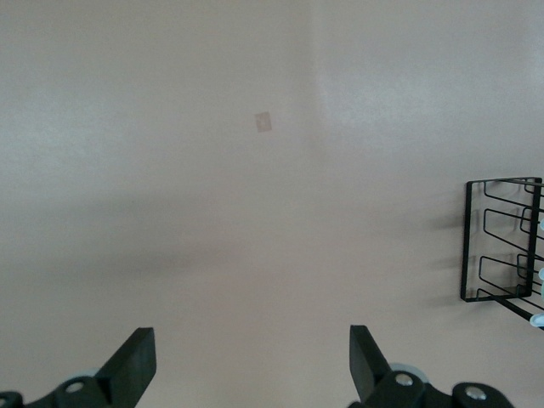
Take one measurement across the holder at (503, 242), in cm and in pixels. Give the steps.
Physical size: about 23.4 cm
Edges: (501, 178), (501, 304)
Size in the image = 304 - 178 = 126 px
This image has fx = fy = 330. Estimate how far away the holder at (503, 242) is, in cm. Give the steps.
Depth = focal length * physical size / size in the image = 330 * 23.4 / 126 = 61.3 cm
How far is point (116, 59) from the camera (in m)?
0.502
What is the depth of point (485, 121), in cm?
55.7
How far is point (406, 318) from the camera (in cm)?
61.6
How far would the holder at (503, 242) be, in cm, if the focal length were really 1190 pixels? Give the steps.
Depth = focal length * physical size / size in the image = 1190 * 23.4 / 126 = 221.0 cm
